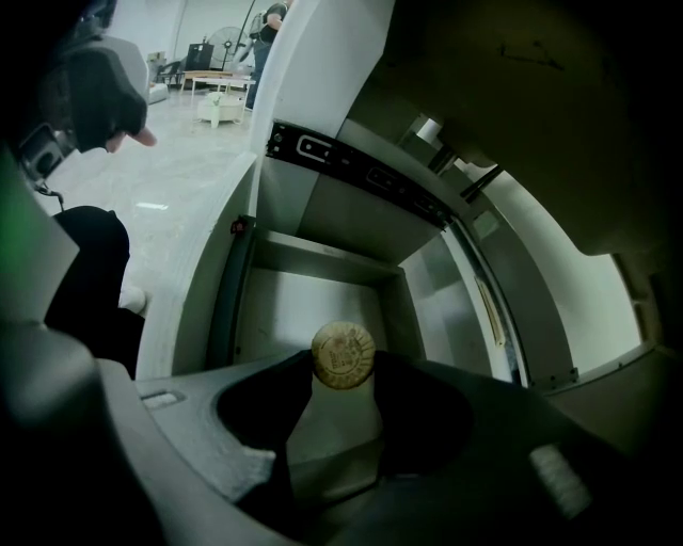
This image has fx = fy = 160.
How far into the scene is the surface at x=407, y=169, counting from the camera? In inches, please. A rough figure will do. 5
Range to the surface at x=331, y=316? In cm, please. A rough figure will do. 21
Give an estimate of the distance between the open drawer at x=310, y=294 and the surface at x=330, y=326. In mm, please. 105
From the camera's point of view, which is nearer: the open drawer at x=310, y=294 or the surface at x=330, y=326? surface at x=330, y=326
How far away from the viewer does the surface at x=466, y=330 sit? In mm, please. 303
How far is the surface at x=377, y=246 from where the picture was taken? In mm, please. 223
